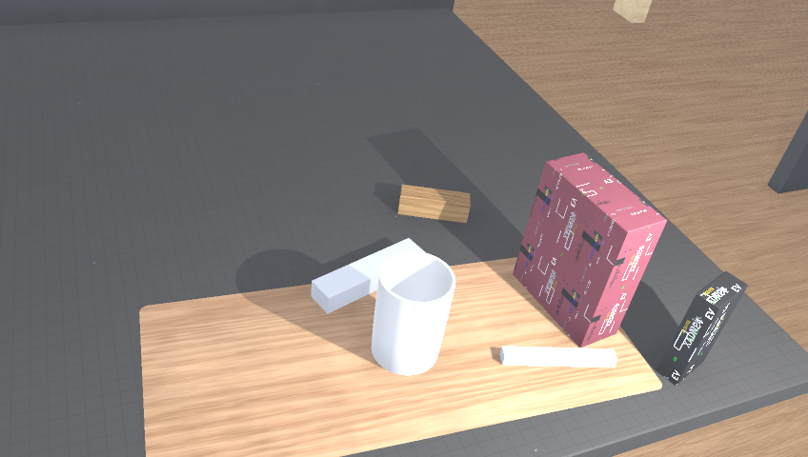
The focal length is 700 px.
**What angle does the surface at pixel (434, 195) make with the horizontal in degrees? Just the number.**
2

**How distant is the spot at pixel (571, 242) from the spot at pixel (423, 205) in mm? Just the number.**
225

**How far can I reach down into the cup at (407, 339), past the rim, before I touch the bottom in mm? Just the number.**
97

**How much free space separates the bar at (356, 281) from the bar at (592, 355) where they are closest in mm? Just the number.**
146

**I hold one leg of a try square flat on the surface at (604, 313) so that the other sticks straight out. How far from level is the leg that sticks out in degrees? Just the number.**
0

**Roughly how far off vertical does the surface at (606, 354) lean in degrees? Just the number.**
89

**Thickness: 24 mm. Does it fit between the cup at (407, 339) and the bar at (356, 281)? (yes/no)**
yes

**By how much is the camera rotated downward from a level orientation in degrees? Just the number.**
39

